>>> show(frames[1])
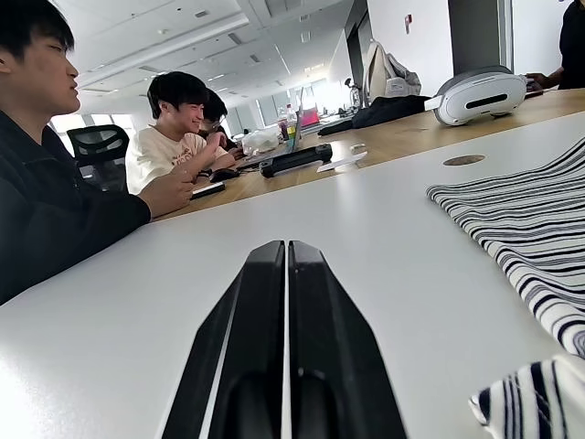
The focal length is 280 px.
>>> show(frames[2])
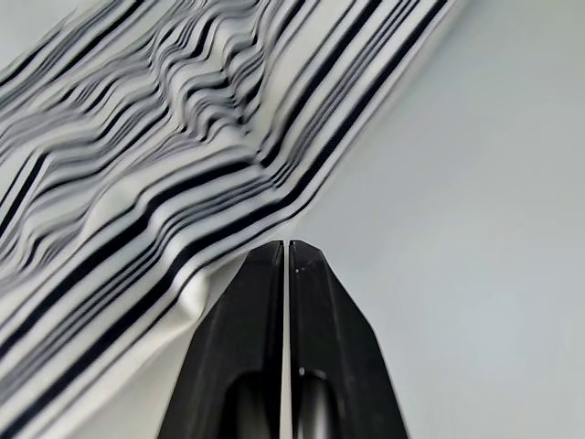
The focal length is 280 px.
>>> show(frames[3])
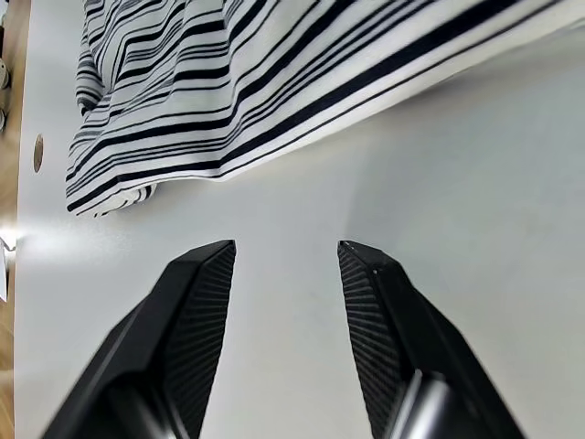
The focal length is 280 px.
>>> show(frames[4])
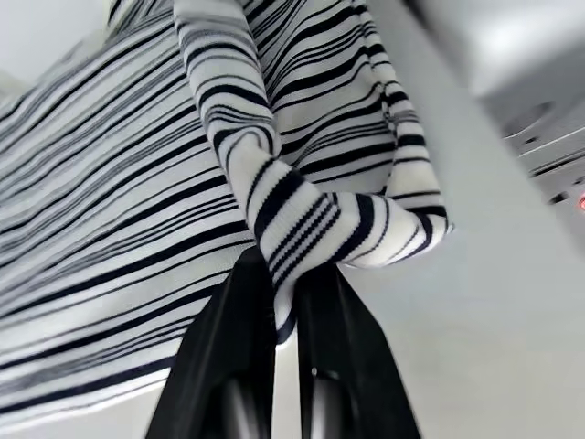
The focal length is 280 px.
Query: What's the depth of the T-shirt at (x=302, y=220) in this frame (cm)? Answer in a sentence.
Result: The T-shirt at (x=302, y=220) has a depth from the camera of 6.8 centimeters.
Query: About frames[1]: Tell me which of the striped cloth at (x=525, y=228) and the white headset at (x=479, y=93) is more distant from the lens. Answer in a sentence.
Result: Between the white headset at (x=479, y=93) and the striped cloth at (x=525, y=228), the one that lies farther from the camera is the white headset.
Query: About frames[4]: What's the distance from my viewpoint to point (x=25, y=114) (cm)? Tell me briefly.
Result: The photo places point (x=25, y=114) at a depth of 19.4 centimeters.
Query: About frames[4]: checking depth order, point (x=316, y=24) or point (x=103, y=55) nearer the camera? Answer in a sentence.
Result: Between point (x=316, y=24) and point (x=103, y=55), the lens is nearest to point (x=316, y=24).
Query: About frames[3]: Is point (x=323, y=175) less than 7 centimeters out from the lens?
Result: No.
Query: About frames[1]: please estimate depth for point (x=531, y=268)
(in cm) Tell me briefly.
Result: Point (x=531, y=268) has a depth from the camera of 17.0 centimeters.
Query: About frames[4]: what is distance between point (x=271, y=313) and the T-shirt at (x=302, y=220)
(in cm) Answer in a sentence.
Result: The vector from point (x=271, y=313) to the T-shirt at (x=302, y=220) has a length of 2.3 centimeters.
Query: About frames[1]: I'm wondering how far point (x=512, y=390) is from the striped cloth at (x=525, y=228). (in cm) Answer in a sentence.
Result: In the real scene, the striped cloth at (x=525, y=228) and point (x=512, y=390) are separated by 14.8 centimeters, point to point.
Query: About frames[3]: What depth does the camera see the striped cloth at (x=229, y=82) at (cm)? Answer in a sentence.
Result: The striped cloth at (x=229, y=82) appears at a camera distance of 14.4 centimeters.
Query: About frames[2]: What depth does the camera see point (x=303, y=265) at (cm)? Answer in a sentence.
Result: The estimated depth of point (x=303, y=265) from the camera is 7.4 centimeters.
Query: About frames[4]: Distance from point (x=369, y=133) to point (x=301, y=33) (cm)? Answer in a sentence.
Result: The actual distance between point (x=301, y=33) and point (x=369, y=133) is close to 6.0 centimeters.
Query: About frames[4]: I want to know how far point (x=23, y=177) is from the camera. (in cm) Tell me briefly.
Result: Point (x=23, y=177) is at a depth of 19.2 centimeters.
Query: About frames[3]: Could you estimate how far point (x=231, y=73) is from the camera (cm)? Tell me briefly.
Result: Along the camera's viewing axis, point (x=231, y=73) is 14.0 centimeters out.
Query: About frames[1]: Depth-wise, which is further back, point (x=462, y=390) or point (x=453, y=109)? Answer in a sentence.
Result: Between point (x=453, y=109) and point (x=462, y=390), the one that lies farther from the camera is point (x=453, y=109).
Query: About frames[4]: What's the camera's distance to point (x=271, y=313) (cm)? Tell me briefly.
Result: The depth of point (x=271, y=313) is 6.4 centimeters.
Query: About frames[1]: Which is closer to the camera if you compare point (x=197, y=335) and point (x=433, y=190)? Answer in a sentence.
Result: Looking at point (x=197, y=335) and point (x=433, y=190), what sits nearer the lens is point (x=197, y=335).
